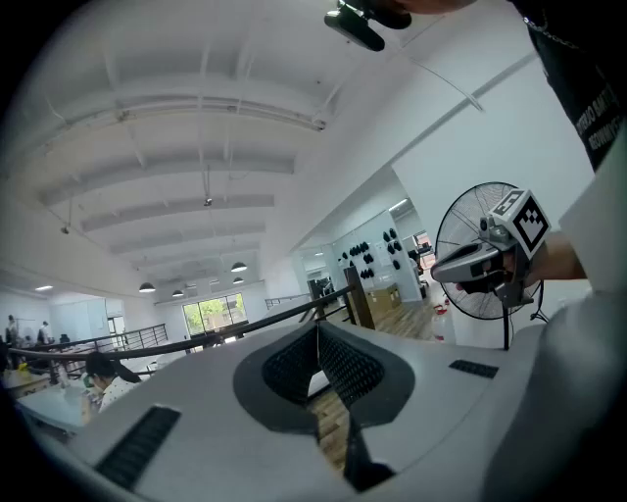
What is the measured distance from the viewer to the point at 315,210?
2582 millimetres

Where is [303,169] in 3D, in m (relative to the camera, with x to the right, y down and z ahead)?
(-0.243, -1.591, 2.693)

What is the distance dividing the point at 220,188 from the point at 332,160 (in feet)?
8.50

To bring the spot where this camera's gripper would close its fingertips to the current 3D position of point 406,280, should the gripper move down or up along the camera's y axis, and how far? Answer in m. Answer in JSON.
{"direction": "down", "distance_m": 0.719}

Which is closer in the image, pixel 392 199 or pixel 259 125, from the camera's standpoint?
pixel 259 125

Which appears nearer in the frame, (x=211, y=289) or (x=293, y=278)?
(x=293, y=278)

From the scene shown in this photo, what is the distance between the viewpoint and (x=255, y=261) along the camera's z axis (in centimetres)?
668.1

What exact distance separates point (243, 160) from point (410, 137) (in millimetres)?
2715

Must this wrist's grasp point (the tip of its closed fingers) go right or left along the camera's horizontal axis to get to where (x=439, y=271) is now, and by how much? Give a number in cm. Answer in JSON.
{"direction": "right", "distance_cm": 17.9}

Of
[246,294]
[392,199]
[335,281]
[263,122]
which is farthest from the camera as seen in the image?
[246,294]

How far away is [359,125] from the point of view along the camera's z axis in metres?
1.51

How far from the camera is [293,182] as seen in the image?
3083mm

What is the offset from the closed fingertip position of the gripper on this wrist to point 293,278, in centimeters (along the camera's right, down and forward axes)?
(-69.8, 84.2, 443.2)

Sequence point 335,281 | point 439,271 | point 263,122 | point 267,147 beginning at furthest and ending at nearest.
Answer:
point 335,281 > point 267,147 > point 263,122 > point 439,271

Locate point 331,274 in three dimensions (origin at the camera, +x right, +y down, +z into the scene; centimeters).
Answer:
(56.1, 83.5, 513.8)

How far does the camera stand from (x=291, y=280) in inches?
183.92

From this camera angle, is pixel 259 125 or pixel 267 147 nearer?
pixel 259 125

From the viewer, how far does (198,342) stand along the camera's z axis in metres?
1.01

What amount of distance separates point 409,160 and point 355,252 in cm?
356.1

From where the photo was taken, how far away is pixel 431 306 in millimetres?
2473

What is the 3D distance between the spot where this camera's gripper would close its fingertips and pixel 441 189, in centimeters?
157.7

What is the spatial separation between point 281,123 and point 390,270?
3.95m

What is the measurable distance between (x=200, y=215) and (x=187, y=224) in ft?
1.93

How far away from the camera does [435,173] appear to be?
3.434 feet

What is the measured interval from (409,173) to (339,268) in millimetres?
4326

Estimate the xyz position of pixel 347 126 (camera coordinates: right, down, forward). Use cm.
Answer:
(43.0, -167.6, 165.4)

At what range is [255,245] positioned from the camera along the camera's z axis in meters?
6.16
